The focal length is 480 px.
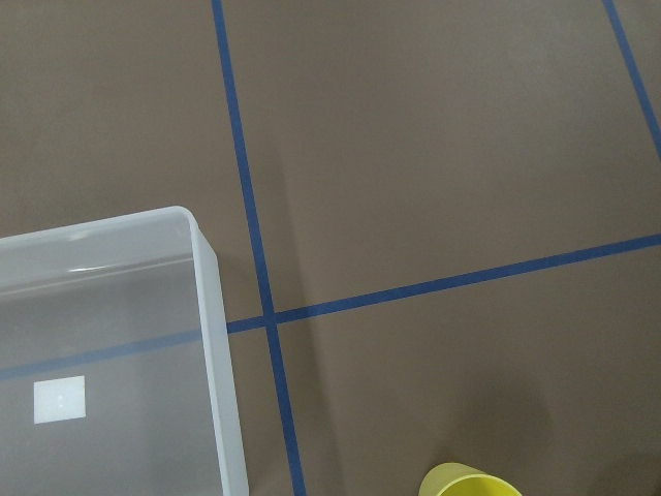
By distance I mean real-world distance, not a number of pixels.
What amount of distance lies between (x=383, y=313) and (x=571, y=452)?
197mm

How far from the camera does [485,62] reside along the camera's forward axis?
1.612 ft

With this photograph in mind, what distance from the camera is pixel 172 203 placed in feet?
1.520

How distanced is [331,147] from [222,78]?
135 millimetres

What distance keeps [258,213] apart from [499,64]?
28.8 centimetres

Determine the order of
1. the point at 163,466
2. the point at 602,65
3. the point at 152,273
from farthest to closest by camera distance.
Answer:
the point at 602,65, the point at 152,273, the point at 163,466

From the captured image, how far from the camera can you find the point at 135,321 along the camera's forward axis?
0.438 metres

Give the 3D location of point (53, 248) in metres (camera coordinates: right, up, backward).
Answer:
(-0.217, 0.002, -0.374)

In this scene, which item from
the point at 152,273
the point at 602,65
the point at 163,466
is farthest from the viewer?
the point at 602,65

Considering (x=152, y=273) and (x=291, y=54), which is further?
(x=291, y=54)

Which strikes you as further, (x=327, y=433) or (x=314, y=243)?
(x=314, y=243)

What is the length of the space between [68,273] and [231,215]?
158 mm

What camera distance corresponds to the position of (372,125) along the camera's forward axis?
0.477 meters

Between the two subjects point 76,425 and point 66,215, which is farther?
point 66,215

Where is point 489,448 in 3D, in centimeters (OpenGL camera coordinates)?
(13.5, -16.9, -41.0)

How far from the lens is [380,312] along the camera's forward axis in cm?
43.7

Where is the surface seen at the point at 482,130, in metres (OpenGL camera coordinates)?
(0.150, 0.119, -0.475)

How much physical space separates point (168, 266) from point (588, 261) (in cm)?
38.9

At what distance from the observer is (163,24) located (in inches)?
19.93

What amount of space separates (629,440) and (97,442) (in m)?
0.458

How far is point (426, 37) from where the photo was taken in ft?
1.634

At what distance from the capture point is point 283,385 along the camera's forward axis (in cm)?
42.4

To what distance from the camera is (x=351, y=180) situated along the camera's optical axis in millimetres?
465
